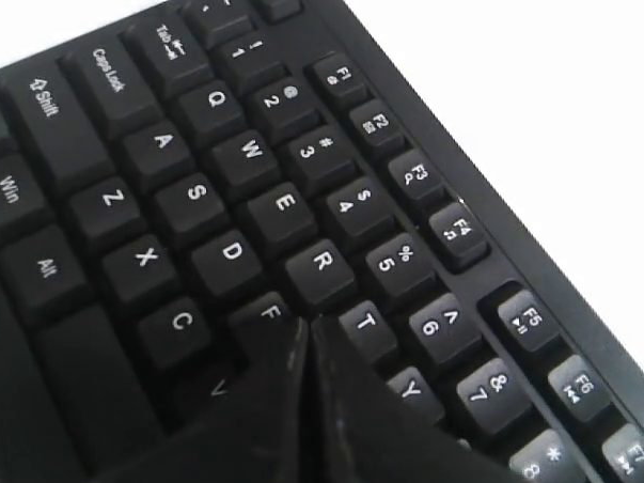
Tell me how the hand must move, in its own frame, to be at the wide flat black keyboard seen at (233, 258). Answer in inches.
Left 0.7 in / up 0.9 in / forward 0.8 in
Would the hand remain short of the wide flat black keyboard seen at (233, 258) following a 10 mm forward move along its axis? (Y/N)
Y
